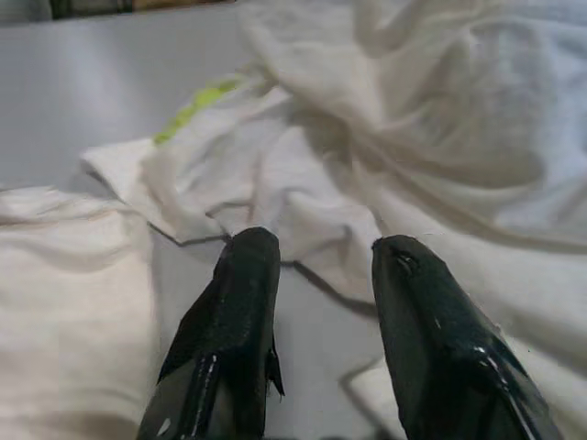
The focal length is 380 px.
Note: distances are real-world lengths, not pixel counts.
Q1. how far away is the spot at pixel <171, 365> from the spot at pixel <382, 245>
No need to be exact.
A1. That's roughly 2 in.

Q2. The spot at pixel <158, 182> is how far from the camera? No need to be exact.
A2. 10 in from the camera.

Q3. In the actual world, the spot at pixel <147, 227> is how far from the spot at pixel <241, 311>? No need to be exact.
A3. Looks like 8 in.

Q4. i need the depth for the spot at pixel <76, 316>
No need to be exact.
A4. The spot at pixel <76, 316> sits about 7 in away.

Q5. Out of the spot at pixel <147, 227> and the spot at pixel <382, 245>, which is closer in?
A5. The spot at pixel <382, 245> is closer to the camera.

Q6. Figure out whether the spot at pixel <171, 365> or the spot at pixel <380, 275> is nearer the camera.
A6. The spot at pixel <171, 365> is nearer.

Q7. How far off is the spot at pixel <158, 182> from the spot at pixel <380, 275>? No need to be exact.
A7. I get 8 in.

